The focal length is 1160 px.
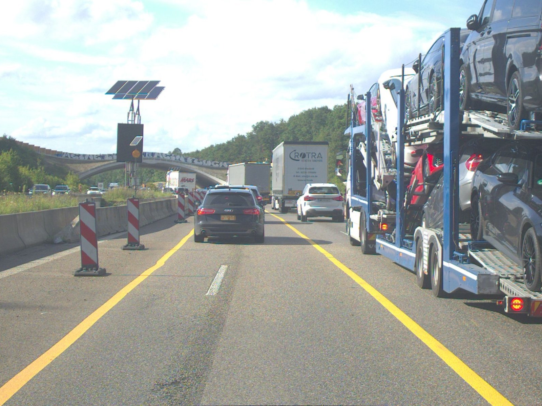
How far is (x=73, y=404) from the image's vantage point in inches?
314

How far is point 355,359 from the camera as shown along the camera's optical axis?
33.3ft

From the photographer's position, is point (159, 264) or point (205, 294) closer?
point (205, 294)

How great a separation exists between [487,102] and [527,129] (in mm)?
2470

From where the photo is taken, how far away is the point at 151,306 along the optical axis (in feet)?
47.6

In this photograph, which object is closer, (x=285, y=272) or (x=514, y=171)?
(x=514, y=171)

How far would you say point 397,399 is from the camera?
840 centimetres

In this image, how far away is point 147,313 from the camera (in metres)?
13.7

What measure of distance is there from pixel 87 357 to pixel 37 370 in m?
0.89

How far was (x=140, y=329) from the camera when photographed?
12197mm

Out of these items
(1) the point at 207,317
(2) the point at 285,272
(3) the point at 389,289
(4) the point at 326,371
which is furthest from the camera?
(2) the point at 285,272

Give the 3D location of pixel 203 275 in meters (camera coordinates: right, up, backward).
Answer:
(-1.12, -1.21, -19.43)

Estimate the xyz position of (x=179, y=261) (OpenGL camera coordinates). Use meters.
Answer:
(-1.83, -1.15, -23.15)

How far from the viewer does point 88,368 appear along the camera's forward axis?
31.8 feet

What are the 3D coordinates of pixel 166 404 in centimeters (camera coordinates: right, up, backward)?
(-72, -140, -810)

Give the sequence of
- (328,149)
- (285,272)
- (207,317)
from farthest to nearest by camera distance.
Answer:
(328,149) > (285,272) > (207,317)

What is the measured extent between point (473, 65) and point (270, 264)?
9.13 metres

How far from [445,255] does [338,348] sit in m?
5.31

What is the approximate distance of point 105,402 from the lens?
8.16 meters

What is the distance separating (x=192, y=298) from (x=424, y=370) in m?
6.26

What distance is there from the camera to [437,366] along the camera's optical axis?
979 centimetres

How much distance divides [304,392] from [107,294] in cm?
787

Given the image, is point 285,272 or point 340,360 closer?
point 340,360
